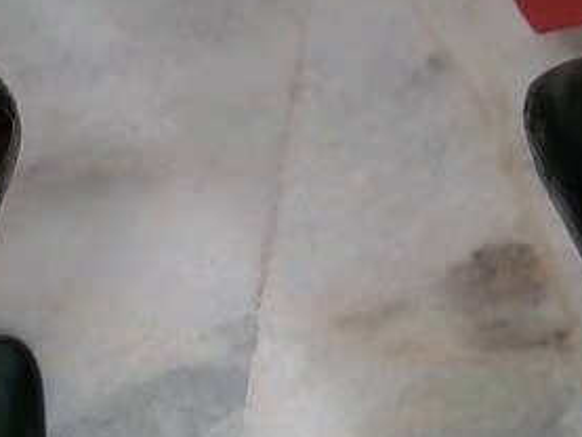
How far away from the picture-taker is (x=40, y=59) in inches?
26.25

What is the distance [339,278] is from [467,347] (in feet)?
0.418

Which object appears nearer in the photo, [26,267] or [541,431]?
[26,267]

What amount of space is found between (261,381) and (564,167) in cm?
63.4

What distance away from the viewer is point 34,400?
0.661 meters

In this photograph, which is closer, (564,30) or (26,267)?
(26,267)

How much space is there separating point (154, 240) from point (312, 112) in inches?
6.74

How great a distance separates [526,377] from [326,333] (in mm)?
181

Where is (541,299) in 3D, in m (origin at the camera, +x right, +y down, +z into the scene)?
(0.212, 0.067, 0.777)

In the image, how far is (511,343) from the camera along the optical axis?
0.772 meters

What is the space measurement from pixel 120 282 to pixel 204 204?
0.094 meters

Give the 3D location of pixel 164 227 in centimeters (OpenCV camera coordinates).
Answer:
(-10.5, 0.7, 69.4)

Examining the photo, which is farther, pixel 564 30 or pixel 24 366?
pixel 564 30

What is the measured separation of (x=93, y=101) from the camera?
2.222 ft

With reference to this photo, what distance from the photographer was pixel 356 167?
2.402ft

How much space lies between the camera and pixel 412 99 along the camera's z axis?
743 millimetres

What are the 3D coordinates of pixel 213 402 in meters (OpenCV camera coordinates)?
(-0.066, 0.149, 0.708)

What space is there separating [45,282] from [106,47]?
19.9 centimetres

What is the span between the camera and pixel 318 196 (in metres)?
0.725

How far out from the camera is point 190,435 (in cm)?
70.4

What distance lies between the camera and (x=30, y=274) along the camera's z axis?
0.669 meters
